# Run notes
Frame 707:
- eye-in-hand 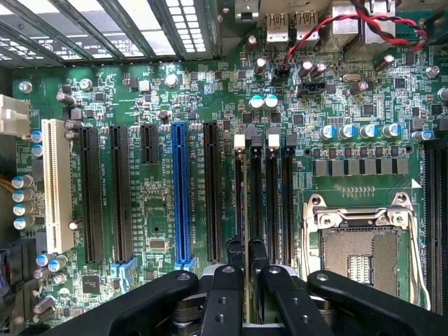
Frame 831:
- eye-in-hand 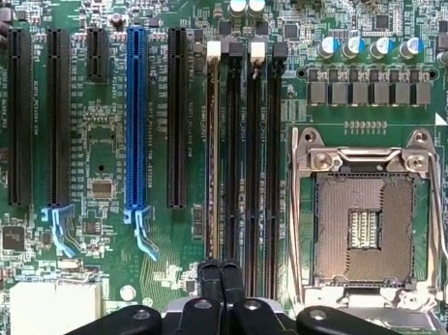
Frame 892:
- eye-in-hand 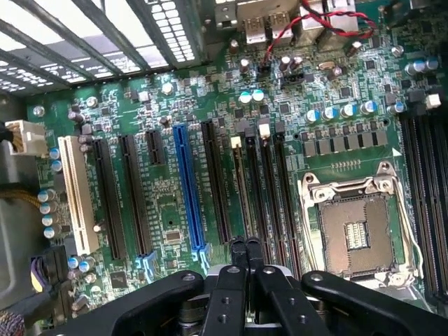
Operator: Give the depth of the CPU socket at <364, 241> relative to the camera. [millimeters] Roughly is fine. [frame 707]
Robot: 180 mm
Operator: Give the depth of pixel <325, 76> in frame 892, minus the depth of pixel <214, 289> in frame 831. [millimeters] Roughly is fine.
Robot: 69 mm
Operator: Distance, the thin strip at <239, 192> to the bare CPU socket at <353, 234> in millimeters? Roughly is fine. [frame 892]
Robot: 90 mm
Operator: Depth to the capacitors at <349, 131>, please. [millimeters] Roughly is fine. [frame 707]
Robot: 173 mm
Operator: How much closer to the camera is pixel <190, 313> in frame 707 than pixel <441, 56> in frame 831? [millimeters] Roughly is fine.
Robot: 102 mm
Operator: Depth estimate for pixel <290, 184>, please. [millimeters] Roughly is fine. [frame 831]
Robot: 197 mm
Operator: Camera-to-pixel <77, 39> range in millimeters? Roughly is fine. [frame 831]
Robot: 191 mm
